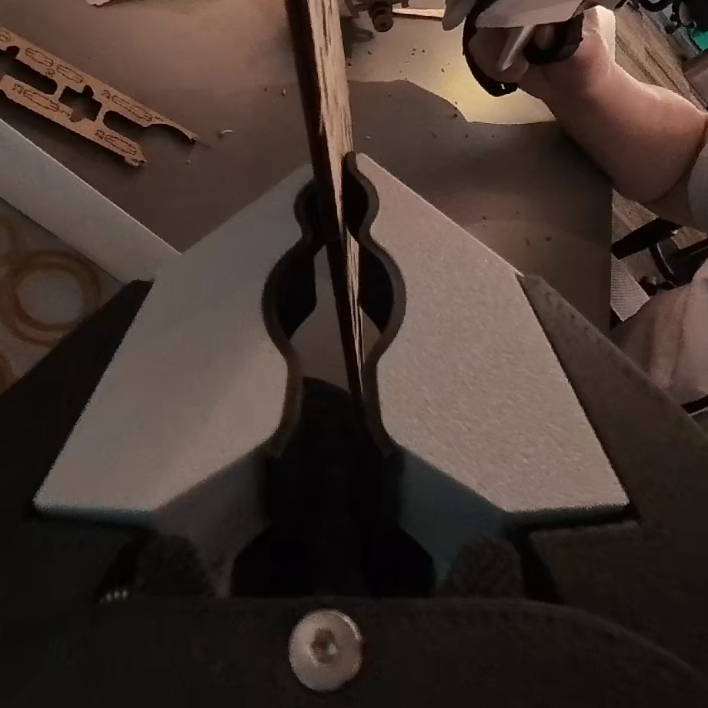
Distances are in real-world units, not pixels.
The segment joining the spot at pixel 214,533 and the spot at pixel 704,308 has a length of 45 cm.
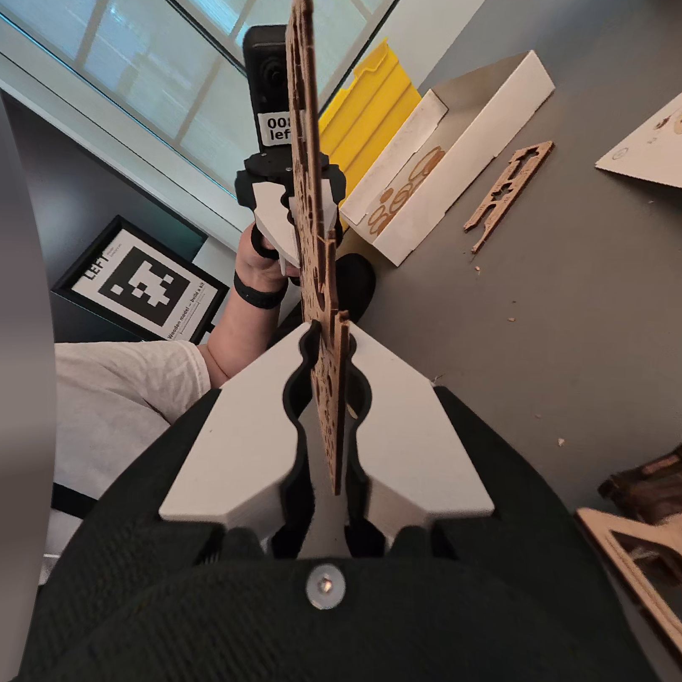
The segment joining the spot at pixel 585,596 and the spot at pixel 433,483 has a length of 3 cm.
